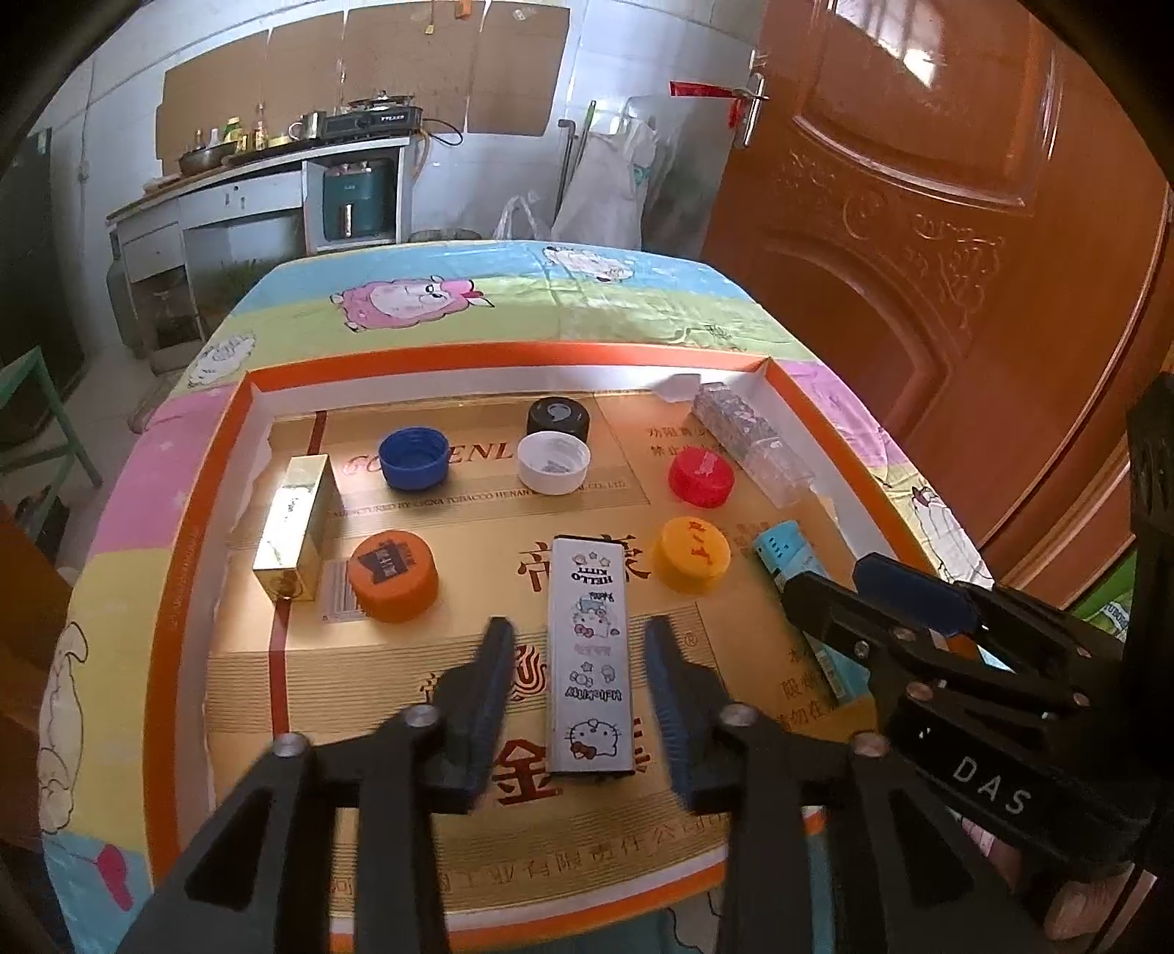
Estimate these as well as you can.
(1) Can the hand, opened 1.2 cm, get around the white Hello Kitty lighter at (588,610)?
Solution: No.
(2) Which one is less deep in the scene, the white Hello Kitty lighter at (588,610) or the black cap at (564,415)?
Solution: white Hello Kitty lighter
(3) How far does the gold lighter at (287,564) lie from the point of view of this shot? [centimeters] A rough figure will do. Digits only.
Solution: 12
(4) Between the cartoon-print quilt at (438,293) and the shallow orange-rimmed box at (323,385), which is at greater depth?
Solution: cartoon-print quilt
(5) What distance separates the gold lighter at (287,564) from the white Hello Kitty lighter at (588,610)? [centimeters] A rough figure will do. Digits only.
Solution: 10
